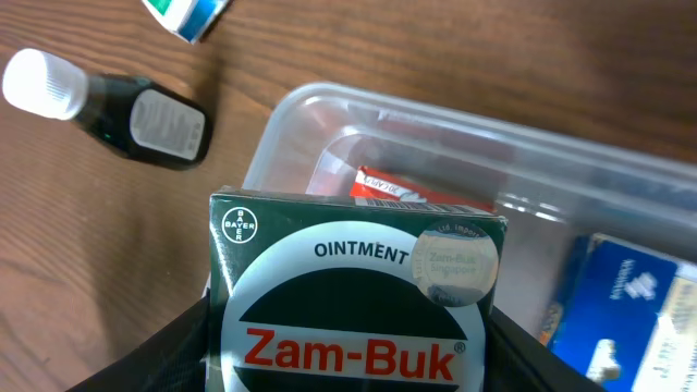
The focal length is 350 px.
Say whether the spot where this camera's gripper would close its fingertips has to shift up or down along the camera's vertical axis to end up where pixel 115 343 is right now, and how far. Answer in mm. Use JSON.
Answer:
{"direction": "down", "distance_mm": 80}

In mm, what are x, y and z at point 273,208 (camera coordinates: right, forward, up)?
(-15, 73, -3)

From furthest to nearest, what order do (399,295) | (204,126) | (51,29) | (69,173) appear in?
(51,29), (69,173), (204,126), (399,295)

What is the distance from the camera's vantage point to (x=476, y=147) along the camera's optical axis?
4.53 inches

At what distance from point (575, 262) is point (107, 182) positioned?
1.119ft

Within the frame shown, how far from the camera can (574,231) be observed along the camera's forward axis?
17.8cm

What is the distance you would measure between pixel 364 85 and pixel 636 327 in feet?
0.610

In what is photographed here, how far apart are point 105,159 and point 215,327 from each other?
299 mm

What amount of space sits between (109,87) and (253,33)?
11.5cm

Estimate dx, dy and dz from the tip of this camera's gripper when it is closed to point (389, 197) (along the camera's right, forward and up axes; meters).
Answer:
(0.022, 0.080, 0.033)

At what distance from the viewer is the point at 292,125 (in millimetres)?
128

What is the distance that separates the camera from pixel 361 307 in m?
0.073

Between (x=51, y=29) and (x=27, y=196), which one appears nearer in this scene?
(x=27, y=196)

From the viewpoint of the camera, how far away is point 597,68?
186 mm

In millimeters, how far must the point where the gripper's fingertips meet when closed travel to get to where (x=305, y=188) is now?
74

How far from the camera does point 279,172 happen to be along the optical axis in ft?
0.444

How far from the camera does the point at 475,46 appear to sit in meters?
0.210

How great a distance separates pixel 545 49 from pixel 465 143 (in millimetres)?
126

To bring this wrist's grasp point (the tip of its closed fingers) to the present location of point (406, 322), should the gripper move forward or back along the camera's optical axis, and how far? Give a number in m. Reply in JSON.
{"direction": "back", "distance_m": 0.021}

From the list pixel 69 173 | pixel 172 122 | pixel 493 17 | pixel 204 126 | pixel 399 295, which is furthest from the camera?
pixel 69 173

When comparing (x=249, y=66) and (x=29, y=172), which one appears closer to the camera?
(x=249, y=66)

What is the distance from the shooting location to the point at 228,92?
26.9 cm

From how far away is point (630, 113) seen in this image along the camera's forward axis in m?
0.177

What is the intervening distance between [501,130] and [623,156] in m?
0.031

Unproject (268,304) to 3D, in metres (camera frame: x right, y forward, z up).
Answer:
(-0.016, 0.073, -0.023)

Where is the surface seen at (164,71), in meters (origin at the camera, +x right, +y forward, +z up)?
(-0.152, 0.297, 0.104)

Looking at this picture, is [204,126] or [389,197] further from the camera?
[204,126]
